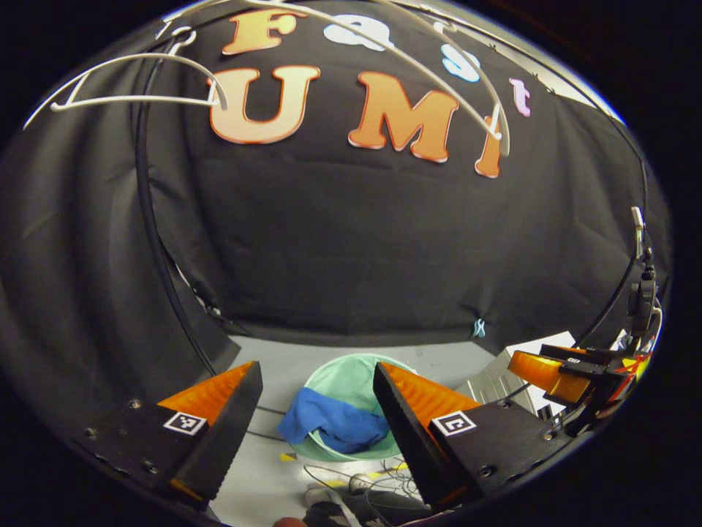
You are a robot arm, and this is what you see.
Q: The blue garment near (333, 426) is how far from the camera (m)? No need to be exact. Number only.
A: 0.51
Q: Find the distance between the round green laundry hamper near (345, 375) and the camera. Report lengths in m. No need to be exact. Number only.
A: 0.68
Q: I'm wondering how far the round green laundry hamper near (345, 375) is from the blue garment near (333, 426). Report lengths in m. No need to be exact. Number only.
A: 0.21
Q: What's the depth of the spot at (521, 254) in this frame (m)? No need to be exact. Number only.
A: 1.05
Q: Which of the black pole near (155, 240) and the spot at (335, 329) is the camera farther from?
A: spot at (335, 329)
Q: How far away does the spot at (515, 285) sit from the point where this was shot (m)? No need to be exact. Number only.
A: 1.20
